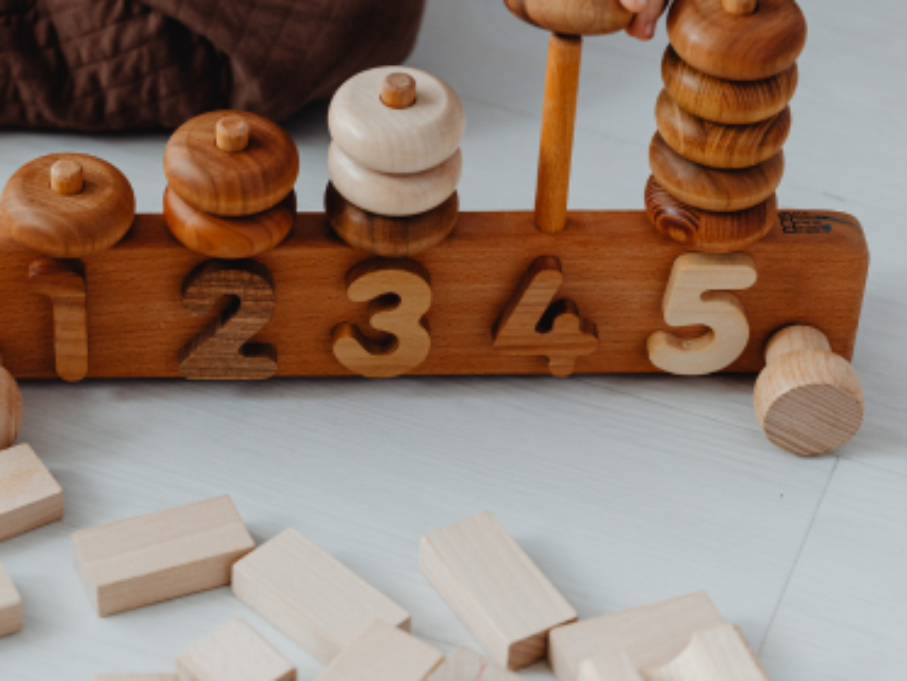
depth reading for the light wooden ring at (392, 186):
828 millimetres
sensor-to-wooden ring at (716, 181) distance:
838 millimetres
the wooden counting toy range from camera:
847 millimetres
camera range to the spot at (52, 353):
889 millimetres
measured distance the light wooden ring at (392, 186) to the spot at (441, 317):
77 millimetres
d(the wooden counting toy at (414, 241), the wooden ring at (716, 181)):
113 millimetres
